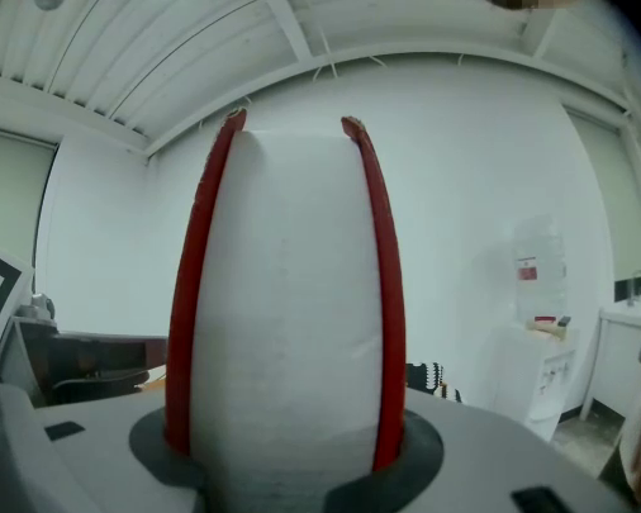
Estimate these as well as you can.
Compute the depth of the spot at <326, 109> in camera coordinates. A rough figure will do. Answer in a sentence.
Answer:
The camera's distance to the spot at <326, 109> comes out to 1.2m.
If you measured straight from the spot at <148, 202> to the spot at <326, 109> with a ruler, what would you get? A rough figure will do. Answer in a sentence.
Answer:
The estimated distance from the spot at <326, 109> to the spot at <148, 202> is 1.9m.
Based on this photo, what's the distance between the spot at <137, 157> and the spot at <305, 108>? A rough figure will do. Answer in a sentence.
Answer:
The direct distance between the spot at <137, 157> and the spot at <305, 108> works out to 1.8m.
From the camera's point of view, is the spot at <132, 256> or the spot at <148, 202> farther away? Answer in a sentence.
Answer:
Of the spot at <148, 202> and the spot at <132, 256>, the one farther from the camera is the spot at <148, 202>.
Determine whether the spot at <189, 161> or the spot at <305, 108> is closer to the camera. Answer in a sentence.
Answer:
In the depth comparison of the spot at <189, 161> and the spot at <305, 108>, the closer one is the spot at <305, 108>.
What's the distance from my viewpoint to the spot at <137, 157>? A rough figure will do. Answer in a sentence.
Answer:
Measured from the camera, the spot at <137, 157> is 1.4m away.
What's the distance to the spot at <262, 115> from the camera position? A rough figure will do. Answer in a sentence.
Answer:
The distance between the lens and the spot at <262, 115> is 1.3m.
